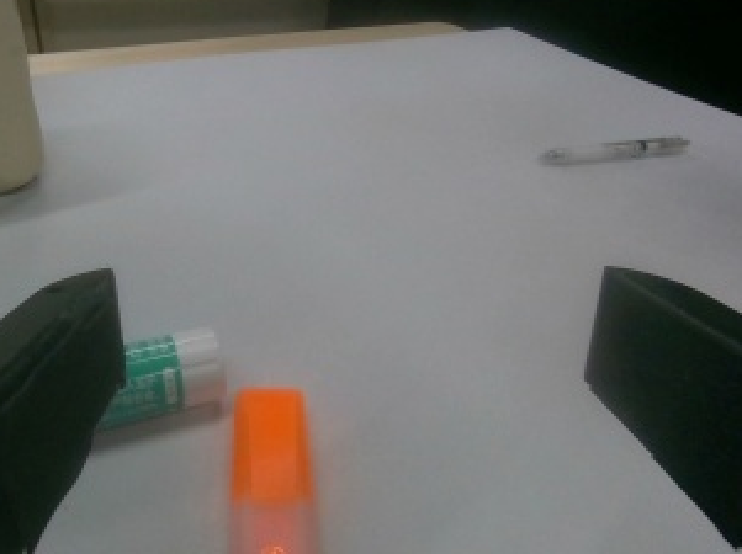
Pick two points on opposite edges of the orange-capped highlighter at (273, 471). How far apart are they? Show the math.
Physical span ≈ 2.3 cm
Opposite edges: (232, 471), (309, 471)
Apparent span = 309 - 232 = 77 px
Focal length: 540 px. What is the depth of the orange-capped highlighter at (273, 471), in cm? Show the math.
Distance = focal length × physical span / apparent span = 540 × 2.3 / 77 = 16.1 cm
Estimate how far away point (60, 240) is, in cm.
24.7
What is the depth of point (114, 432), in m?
0.176
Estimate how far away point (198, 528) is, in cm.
15.6
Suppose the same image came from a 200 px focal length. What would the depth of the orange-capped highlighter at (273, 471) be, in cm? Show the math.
Distance = focal length × physical span / apparent span = 200 × 2.3 / 77 = 6.0 cm
